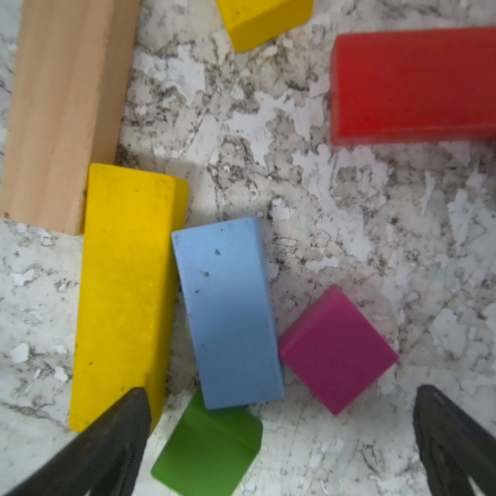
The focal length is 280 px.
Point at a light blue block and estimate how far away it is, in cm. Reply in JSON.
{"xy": [219, 252], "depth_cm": 9.4}
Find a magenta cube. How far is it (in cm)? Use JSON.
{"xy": [335, 350], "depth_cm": 9.5}
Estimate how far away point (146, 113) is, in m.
0.105
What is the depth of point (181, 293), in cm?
11.1
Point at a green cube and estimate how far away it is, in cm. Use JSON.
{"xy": [211, 450], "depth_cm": 10.0}
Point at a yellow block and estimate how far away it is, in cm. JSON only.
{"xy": [136, 203], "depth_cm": 9.3}
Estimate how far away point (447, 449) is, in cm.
8.1
